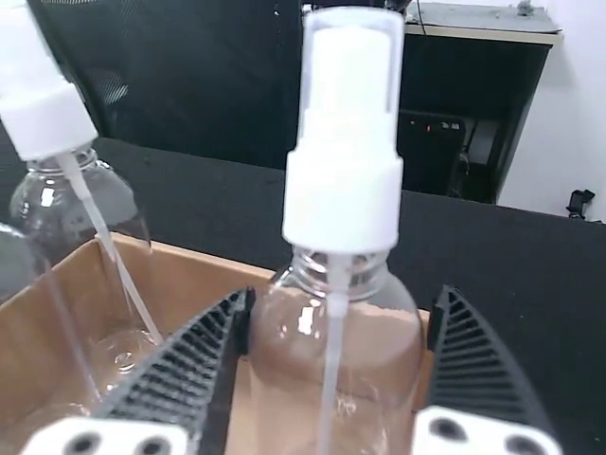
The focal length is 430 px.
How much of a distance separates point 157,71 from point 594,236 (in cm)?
49.7

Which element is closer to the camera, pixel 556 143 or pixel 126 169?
pixel 126 169

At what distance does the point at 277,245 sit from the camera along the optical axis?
263 mm

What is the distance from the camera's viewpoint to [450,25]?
141.6 centimetres

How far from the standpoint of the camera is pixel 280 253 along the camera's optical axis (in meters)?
0.257

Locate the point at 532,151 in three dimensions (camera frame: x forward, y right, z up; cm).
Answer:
(160.9, 87.7, 26.7)

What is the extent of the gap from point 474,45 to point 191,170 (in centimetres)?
149.7

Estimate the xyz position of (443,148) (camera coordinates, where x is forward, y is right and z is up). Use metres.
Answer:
(1.608, 0.546, 0.278)

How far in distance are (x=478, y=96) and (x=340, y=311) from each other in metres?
1.739

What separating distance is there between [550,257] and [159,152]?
0.972 feet

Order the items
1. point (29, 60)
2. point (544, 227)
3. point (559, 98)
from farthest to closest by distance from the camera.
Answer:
point (559, 98) → point (544, 227) → point (29, 60)

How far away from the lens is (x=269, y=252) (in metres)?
0.258

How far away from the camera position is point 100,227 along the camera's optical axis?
0.134 m

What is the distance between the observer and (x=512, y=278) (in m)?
0.243

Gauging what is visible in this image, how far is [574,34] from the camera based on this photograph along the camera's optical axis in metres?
1.395

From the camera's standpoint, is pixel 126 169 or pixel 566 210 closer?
pixel 126 169

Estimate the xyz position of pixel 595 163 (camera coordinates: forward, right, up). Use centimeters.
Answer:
(146.6, 101.4, 20.2)

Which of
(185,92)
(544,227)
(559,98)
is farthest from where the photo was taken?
(559,98)

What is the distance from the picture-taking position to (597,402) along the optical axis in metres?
0.181

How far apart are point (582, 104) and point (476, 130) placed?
0.359 m

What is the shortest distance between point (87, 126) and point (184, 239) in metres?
0.144

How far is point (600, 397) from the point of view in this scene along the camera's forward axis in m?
0.183

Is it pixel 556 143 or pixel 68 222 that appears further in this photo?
pixel 556 143
